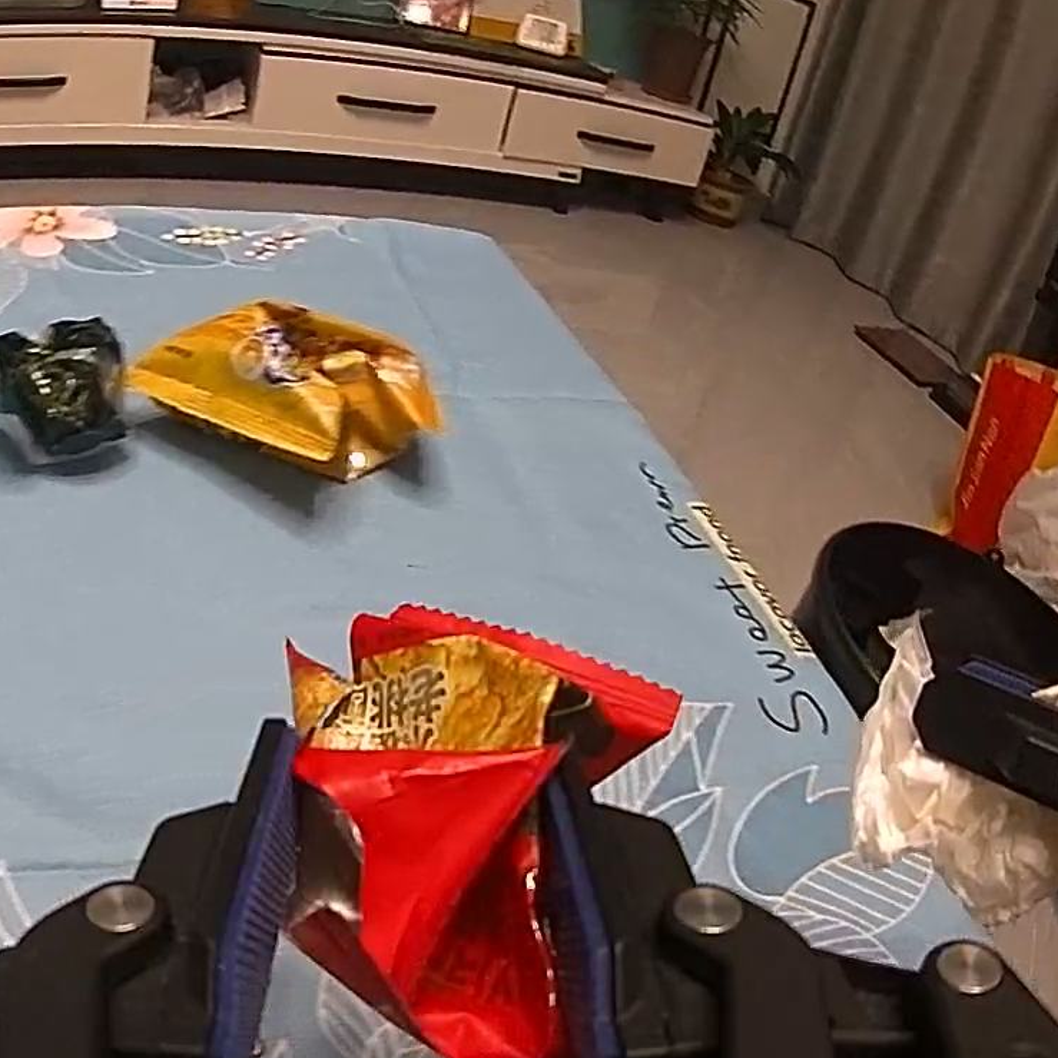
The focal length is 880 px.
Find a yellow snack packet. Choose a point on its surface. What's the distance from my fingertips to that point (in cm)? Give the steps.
Where the fingertips would meet: pixel (405, 750), depth ≈ 13.1 cm
Yellow snack packet: pixel (281, 382), depth ≈ 36.2 cm
Ahead = object depth − fingertip depth = 36.2 − 13.1 = 23.1 cm
Right of the fingertips ≈ -5.2 cm
Down from the fingertips ≈ -9.3 cm
Distance = √(ahead² + right² + down²) = √(23.1² + (-5.2)² + (-9.3)²) = 25.4 cm
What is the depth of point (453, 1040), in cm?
9.3
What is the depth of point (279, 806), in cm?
10.4
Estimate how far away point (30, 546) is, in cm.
33.8
